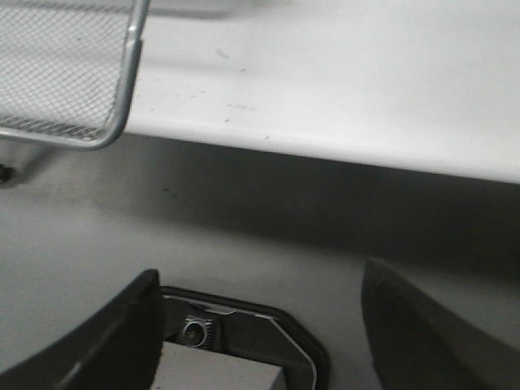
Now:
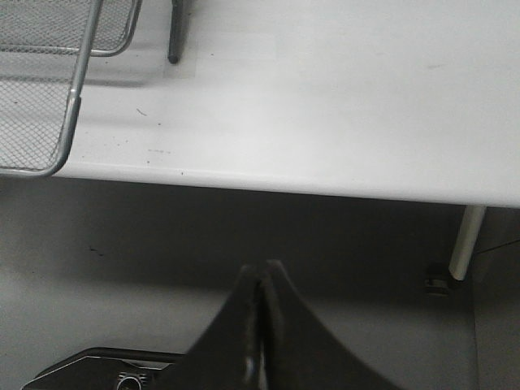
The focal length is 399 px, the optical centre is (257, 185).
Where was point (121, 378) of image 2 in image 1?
[187, 322]
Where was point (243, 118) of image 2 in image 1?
[352, 65]
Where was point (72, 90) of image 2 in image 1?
[131, 29]
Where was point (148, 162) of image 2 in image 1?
[227, 120]
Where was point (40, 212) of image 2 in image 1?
[116, 149]
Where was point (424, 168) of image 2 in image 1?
out of view
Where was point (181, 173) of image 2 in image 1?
[267, 137]
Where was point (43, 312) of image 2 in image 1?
[119, 245]
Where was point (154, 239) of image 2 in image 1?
[224, 184]
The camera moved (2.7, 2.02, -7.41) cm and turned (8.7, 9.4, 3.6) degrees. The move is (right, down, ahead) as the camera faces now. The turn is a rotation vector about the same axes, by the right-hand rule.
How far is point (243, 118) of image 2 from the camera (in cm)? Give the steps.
Match in image 1: (352, 65)
Lens distortion: small
With the camera's turn undone = (352, 65) rotated by (-8.7, -9.4, -3.6) degrees = (277, 127)
Parallax in x = 277 − 243 = 34 px
Pixels from centre = 277 − 257 = 20 px
Depth = (focal length × move right − pixels from centre × move ahead) / parallax = (399 × 2.7 − 20 × (-7.41)) / 34 = (1077.3 − (-148.2)) / 34 = 1225.5 / 34 = 36.0 cm
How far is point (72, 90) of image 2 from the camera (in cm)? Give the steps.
Match in image 1: (131, 29)
Lens distortion: small
With the camera's turn undone = (131, 29) rotated by (-8.7, -9.4, -3.6) degrees = (54, 98)
Parallax in x = 54 − 72 = -18 px
Pixels from centre = 54 − 257 = -203 px
Depth = (focal length × move right − pixels from centre × move ahead) / parallax = (399 × 2.7 − (-203) × (-7.41)) / (-18) = (1077.3 − 1504.23) / (-18) = -426.93 / (-18) = 23.7 cm
